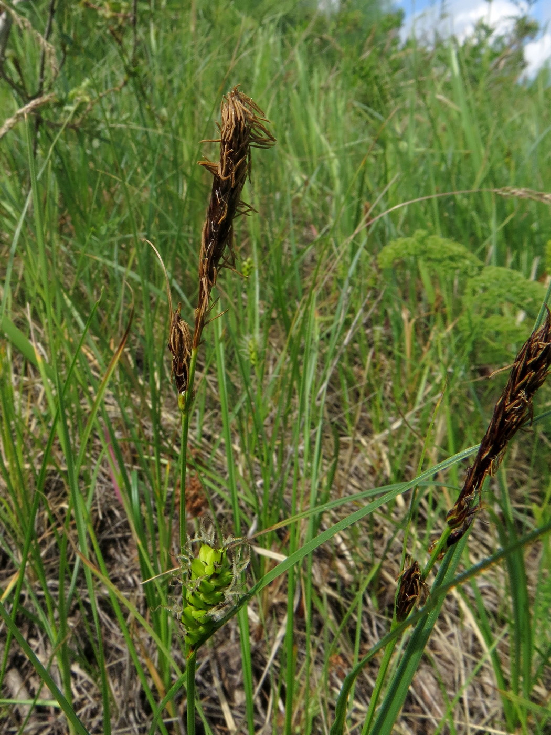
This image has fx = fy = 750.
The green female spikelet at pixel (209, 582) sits 0.115 m from the camera.
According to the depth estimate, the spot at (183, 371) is 0.115 m from the camera.
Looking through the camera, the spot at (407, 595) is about 0.114 m away.
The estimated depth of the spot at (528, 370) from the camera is 0.099 m.
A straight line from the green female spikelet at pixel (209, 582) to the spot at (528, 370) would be 0.057 m long.
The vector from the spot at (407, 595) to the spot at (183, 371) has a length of 0.048 m.
